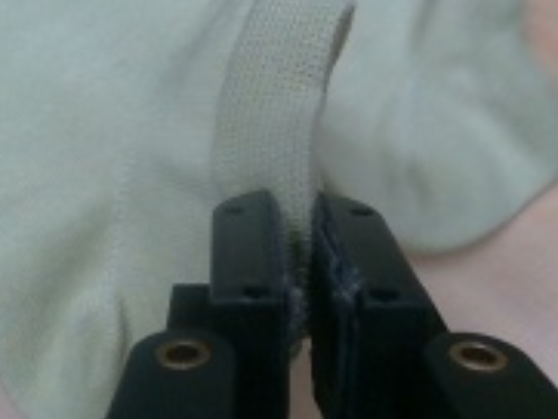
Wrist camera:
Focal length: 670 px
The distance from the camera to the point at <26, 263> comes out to 105 millimeters.
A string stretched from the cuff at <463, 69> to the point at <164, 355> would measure 175 millimeters.
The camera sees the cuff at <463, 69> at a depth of 218 millimeters.
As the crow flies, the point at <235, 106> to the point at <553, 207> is 129 millimeters.
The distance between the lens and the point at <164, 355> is 69 millimeters.
